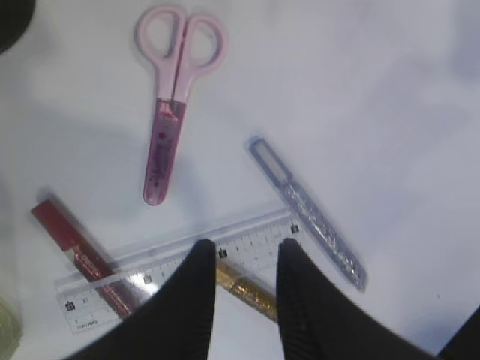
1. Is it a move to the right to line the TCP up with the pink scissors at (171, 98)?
Nope.
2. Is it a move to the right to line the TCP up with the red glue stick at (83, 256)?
Nope.
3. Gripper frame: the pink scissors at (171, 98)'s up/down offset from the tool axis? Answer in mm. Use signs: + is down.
-31
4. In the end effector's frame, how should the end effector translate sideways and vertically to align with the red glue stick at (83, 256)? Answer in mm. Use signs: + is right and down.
-101, 63
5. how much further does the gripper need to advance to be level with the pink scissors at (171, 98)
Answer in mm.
126
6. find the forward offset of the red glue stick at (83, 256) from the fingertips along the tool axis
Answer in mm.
96
